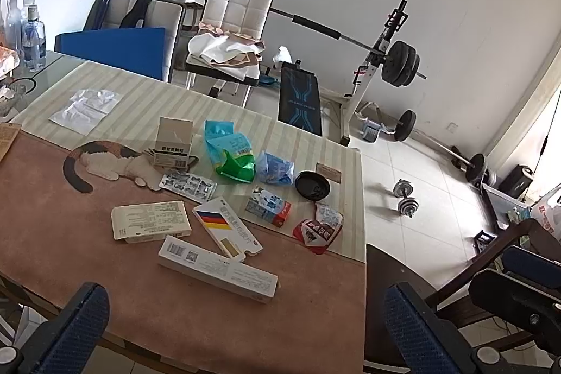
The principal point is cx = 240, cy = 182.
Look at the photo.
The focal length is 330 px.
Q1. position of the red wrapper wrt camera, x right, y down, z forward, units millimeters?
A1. (151, 100, 668)

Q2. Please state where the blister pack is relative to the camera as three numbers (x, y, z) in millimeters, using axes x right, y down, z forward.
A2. (-122, -1, 704)

